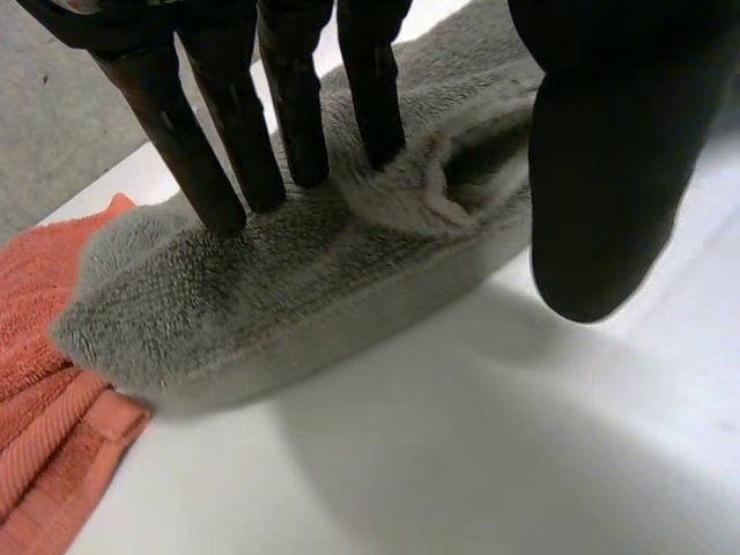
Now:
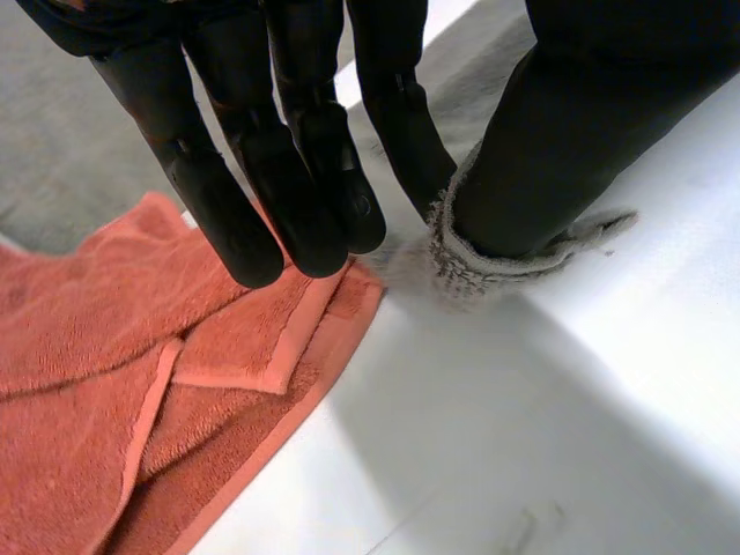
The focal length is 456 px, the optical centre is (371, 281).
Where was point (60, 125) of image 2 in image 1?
out of view
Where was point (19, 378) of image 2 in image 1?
out of view
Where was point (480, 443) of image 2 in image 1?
out of view
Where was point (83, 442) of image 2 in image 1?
out of view
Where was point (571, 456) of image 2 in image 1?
out of view
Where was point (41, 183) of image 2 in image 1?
out of view
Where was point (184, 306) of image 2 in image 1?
out of view
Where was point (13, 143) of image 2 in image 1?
out of view
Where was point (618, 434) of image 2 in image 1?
out of view
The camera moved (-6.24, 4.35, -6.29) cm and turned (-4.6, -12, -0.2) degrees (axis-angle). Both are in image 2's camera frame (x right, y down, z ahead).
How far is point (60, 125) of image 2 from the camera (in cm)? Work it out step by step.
In image 1: out of view, so can't triangulate
Estimated depth ≈ 50.7 cm
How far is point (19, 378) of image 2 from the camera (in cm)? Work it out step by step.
In image 1: out of view, so can't triangulate
Estimated depth ≈ 29.0 cm
